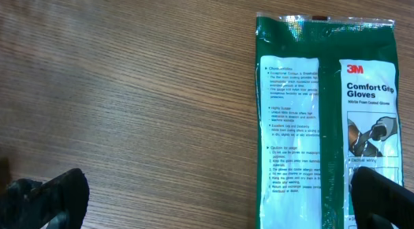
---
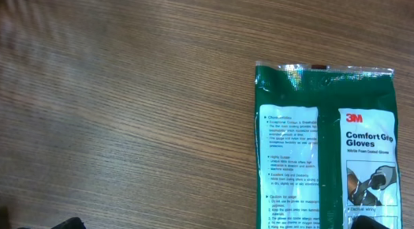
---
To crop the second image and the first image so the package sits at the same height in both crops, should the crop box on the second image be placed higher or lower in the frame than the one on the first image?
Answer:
lower
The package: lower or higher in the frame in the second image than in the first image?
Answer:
lower
